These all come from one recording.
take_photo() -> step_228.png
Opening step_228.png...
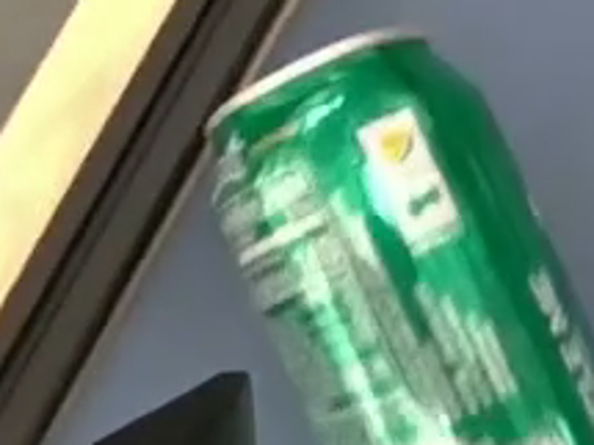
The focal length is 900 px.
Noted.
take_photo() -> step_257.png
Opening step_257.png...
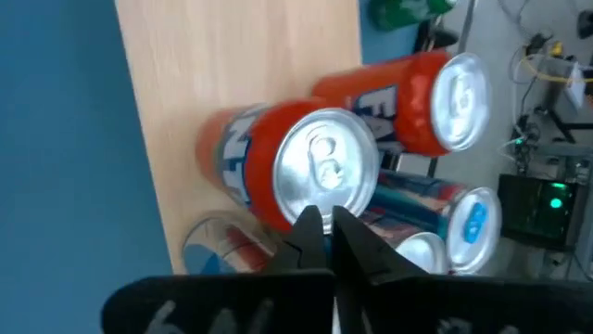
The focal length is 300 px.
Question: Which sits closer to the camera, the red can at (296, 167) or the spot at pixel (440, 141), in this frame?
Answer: red can at (296, 167)

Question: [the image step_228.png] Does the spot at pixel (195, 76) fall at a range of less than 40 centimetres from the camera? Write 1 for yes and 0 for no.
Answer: 1

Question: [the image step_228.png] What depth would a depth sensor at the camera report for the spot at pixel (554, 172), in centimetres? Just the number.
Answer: 24.3

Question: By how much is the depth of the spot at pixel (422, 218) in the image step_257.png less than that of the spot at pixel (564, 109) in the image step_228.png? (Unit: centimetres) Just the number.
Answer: 7.6

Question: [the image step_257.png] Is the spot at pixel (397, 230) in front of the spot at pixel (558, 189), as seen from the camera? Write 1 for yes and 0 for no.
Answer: 1

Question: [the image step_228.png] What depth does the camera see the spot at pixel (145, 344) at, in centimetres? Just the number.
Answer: 24.9

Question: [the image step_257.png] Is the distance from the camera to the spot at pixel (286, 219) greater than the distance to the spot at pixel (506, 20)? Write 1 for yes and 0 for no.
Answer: 0

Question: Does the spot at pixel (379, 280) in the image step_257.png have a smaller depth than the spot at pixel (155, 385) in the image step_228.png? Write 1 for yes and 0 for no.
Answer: 1

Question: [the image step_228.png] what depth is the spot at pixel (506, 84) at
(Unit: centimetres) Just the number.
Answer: 24.6

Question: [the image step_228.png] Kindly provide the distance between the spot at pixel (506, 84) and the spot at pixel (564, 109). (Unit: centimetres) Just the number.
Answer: 1.8

